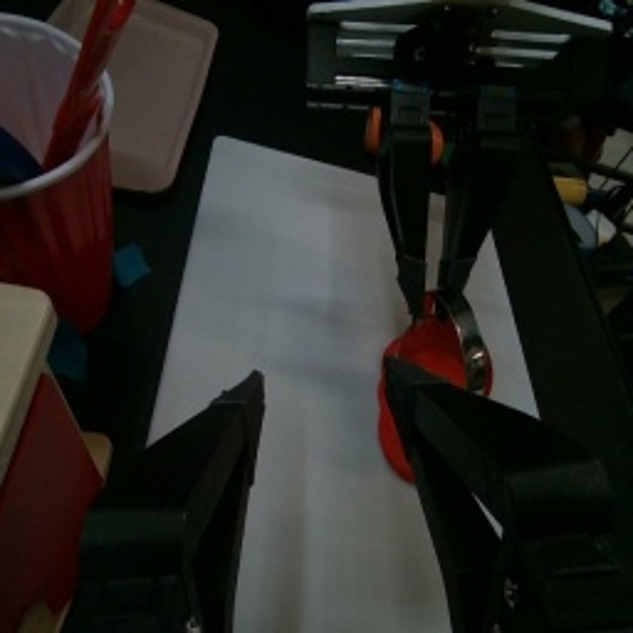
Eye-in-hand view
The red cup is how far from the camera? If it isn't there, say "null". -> Roughly 158 millimetres
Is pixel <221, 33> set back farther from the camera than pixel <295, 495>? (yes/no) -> Yes
